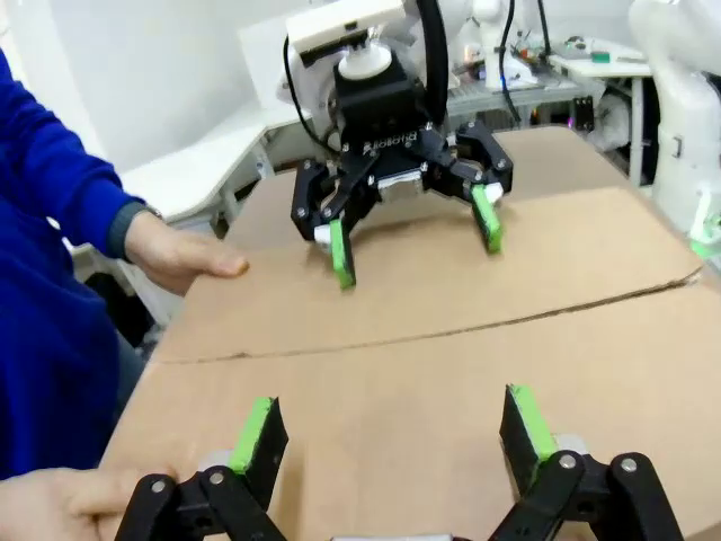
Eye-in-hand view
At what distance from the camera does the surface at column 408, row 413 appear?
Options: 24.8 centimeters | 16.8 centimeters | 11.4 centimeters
16.8 centimeters
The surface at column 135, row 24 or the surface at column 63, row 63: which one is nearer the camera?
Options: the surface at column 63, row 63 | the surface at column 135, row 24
the surface at column 63, row 63
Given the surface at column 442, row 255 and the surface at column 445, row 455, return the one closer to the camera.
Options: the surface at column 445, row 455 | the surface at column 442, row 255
the surface at column 445, row 455
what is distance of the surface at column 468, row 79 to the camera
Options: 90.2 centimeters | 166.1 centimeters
166.1 centimeters
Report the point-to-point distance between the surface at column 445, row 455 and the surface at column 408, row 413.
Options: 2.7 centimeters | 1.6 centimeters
2.7 centimeters
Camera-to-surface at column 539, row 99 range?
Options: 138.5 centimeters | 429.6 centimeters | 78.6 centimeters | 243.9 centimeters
138.5 centimeters
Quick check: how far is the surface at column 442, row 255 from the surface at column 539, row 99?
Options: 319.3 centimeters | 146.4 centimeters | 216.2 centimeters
146.4 centimeters
